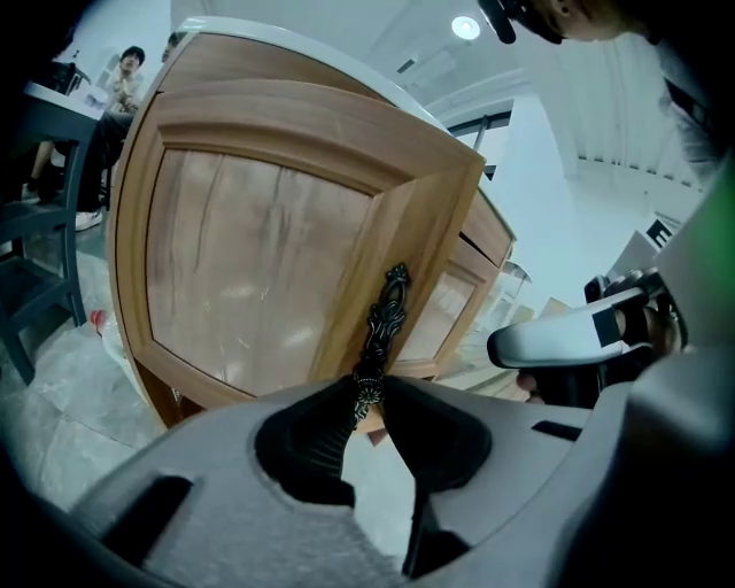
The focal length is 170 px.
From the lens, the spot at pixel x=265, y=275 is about 153mm away.
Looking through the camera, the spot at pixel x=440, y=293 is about 270mm away.
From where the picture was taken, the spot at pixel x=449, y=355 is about 365mm away.
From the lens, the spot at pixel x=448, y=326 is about 325mm away.
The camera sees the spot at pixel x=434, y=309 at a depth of 283mm.
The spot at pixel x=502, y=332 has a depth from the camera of 88mm.
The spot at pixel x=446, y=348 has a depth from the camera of 350mm.
